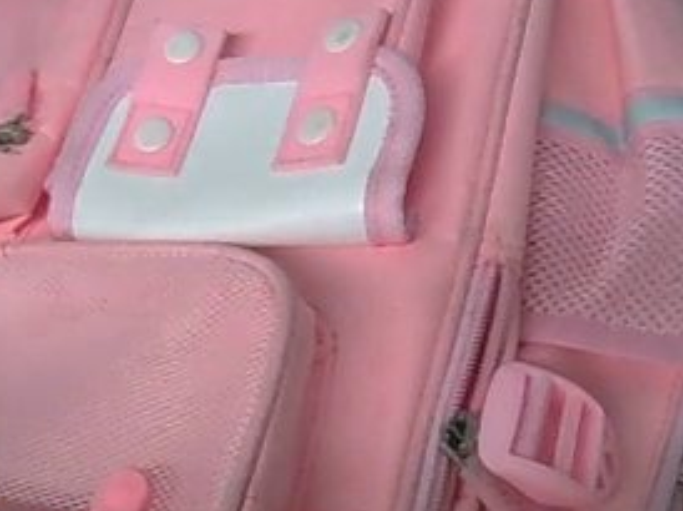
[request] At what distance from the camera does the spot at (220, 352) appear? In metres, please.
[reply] It's 0.253 metres away.
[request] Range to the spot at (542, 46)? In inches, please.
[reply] Estimated at 11.9 inches.
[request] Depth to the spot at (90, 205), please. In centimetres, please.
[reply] 31.2 centimetres or so.
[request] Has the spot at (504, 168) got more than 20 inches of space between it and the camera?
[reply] no
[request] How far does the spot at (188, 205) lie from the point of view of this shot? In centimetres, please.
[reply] It's about 29.8 centimetres away.
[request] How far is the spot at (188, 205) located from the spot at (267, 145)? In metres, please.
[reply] Straight line: 0.030 metres.
